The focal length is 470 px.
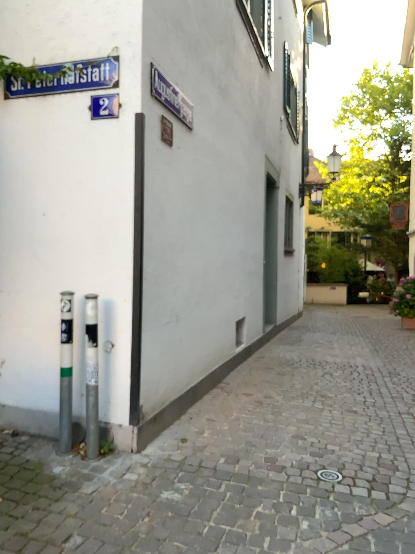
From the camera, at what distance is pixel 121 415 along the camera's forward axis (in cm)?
300

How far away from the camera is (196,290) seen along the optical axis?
424cm

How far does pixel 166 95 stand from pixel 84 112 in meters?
0.66

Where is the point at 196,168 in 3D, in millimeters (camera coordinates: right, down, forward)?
(-89, -913, 4172)

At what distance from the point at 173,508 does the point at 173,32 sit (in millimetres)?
3270

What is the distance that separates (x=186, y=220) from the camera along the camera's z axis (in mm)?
3924

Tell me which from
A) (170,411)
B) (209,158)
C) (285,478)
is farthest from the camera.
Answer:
(209,158)

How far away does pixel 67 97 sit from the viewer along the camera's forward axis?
314 cm

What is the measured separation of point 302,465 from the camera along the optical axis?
2906 millimetres

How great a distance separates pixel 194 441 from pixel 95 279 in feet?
4.24

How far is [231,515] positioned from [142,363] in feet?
3.71

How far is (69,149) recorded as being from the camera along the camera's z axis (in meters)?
3.15

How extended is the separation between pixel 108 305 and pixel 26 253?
0.74m

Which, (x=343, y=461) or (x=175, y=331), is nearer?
(x=343, y=461)

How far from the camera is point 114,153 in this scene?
304 centimetres

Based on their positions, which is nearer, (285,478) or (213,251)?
(285,478)

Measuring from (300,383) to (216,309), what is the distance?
47.0 inches

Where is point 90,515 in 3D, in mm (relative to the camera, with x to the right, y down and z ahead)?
(-565, 1189, 2273)

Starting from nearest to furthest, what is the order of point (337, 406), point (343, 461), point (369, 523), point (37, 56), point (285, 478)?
point (369, 523) < point (285, 478) < point (343, 461) < point (37, 56) < point (337, 406)

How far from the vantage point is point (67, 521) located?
2.21m

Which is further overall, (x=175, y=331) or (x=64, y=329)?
(x=175, y=331)

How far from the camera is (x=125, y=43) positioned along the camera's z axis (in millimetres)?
3045

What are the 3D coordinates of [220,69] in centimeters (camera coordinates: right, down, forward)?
(15, -212, 491)
